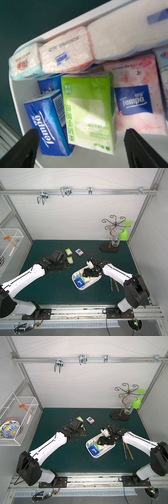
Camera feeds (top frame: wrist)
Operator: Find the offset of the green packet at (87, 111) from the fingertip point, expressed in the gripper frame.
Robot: 0.6 centimetres right, 0.2 centimetres up and 2.7 centimetres forward
